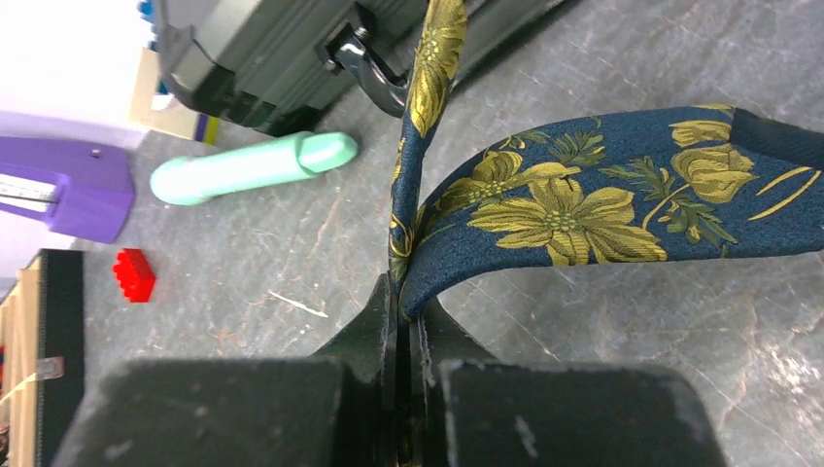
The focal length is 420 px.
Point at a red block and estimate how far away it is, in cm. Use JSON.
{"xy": [132, 269], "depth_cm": 45.2}
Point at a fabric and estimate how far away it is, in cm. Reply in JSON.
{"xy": [679, 184], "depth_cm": 11.3}
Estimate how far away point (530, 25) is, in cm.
20.2
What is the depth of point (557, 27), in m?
0.205
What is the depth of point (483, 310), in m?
0.214
